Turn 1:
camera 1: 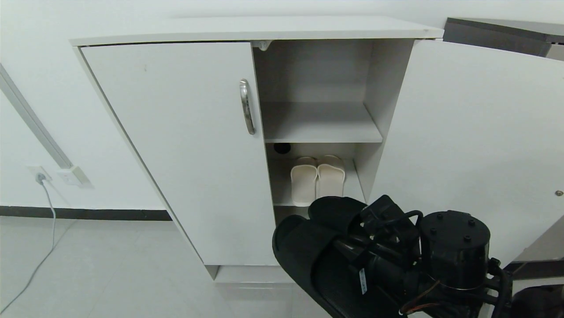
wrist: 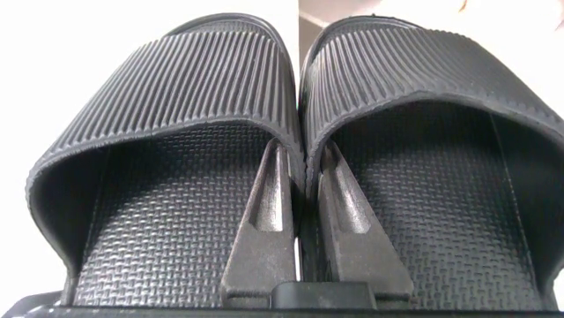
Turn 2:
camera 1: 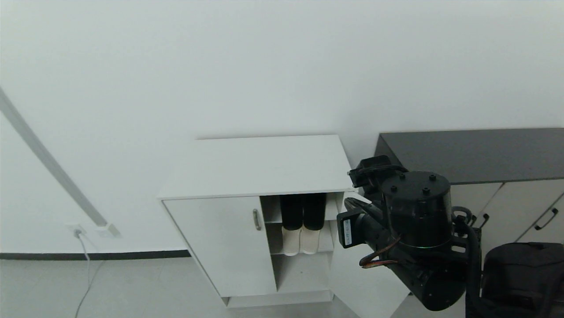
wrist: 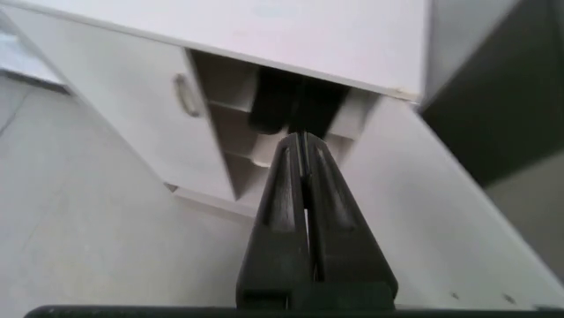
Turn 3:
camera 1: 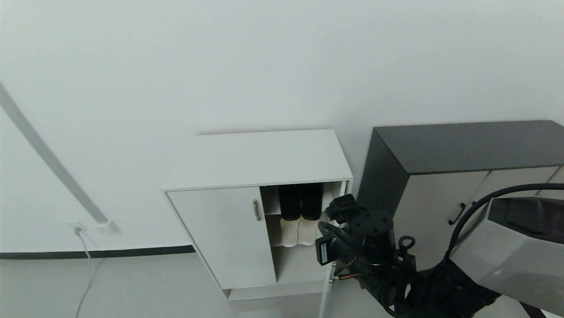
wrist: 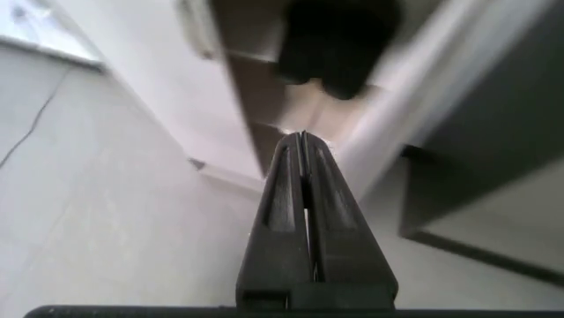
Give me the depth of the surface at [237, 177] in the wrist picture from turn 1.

About 15.1cm

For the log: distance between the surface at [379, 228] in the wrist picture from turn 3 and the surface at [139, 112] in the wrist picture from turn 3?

About 103.9cm

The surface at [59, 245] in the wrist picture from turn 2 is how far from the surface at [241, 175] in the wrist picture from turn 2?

About 71.5cm

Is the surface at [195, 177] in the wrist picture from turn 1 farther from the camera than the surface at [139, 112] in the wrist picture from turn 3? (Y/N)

N

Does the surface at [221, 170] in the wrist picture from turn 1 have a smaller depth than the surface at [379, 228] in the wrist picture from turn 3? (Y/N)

Y

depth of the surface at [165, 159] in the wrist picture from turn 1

About 15.9cm

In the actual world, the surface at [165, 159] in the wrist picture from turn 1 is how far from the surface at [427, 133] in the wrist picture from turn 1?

About 14.5cm

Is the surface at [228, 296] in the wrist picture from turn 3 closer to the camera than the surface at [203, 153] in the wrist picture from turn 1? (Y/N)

N

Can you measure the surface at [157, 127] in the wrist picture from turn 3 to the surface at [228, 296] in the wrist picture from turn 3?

About 70.3cm

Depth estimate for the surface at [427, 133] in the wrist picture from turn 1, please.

About 15.7cm

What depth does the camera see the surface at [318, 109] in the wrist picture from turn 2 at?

About 55.5cm

